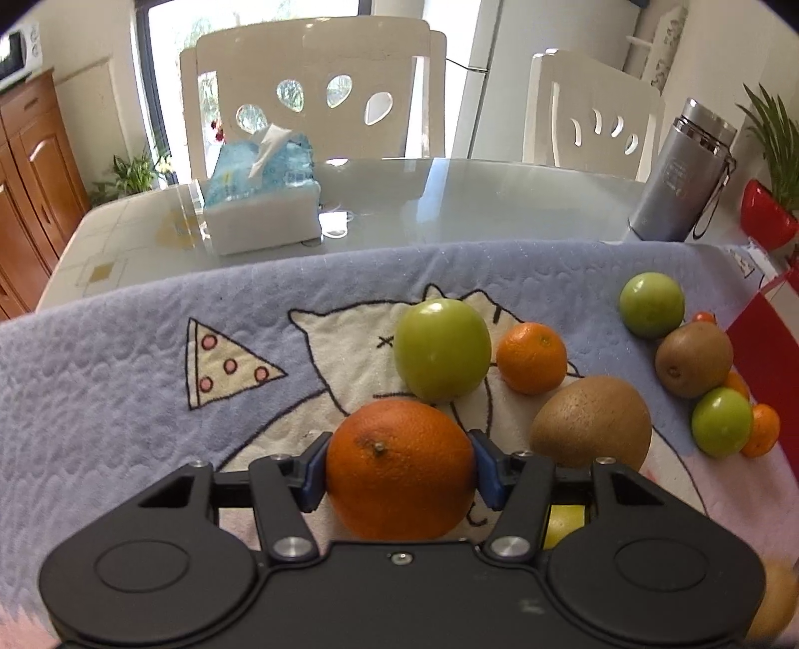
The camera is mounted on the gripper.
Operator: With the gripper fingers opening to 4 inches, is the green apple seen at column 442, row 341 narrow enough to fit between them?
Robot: Yes.
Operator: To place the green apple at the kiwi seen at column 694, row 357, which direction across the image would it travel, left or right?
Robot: right
